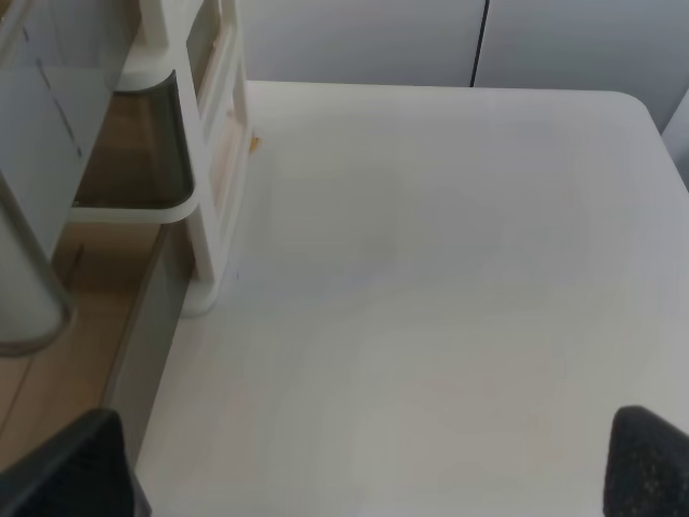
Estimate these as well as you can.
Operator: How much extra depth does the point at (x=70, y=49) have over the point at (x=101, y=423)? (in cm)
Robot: 13.5 cm
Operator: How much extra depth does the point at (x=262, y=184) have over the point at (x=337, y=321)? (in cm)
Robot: 8.8 cm
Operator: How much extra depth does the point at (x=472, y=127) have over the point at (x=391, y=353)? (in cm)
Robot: 15.5 cm
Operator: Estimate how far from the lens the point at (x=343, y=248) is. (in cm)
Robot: 46.2 cm
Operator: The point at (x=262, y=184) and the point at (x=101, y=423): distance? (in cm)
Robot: 40.7 cm
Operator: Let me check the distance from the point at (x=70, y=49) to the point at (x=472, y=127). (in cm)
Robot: 37.9 cm
